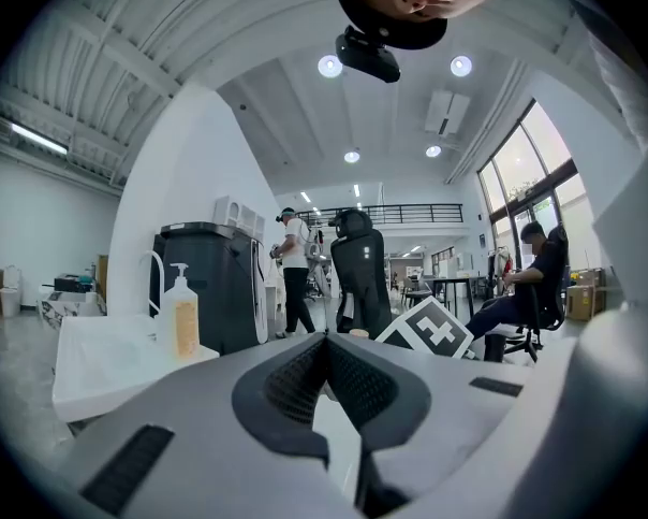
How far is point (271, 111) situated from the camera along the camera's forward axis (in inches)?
141.71

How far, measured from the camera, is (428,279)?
2.12 m

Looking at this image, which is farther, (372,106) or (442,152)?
(442,152)

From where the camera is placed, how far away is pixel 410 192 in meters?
5.25

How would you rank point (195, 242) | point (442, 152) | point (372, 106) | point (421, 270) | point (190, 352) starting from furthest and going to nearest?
point (421, 270) > point (442, 152) > point (372, 106) > point (195, 242) > point (190, 352)

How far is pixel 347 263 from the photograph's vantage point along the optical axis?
1.04 meters

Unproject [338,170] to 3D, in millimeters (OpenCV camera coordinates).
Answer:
(544, -3350, 5582)

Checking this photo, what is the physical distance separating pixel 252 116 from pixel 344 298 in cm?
567.8

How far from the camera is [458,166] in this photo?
12.867 ft

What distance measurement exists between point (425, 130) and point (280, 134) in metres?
4.66

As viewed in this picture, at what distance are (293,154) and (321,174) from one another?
1320mm

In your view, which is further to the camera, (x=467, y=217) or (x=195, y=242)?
(x=467, y=217)

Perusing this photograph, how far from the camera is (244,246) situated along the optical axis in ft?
2.98

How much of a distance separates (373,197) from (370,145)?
1.94 meters

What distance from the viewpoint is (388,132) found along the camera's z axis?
4.20 metres

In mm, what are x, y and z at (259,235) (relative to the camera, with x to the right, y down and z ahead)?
(-1161, -420, 2761)

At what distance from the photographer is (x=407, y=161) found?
502.6 centimetres

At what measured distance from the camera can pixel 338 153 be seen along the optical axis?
5256 millimetres

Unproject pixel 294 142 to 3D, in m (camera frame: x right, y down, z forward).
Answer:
(-1.031, -4.069, 4.827)

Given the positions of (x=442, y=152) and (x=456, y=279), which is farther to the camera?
(x=442, y=152)

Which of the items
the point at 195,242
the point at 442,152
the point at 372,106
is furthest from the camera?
the point at 442,152

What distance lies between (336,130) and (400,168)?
2.67 m

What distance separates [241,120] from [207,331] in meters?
5.85
